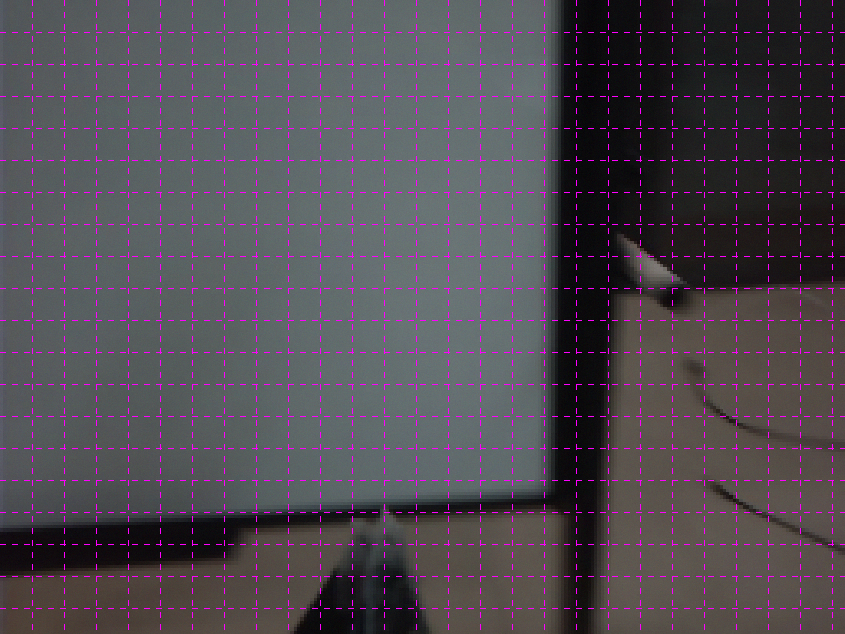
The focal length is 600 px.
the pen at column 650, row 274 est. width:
16 mm
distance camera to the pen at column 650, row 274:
304 mm
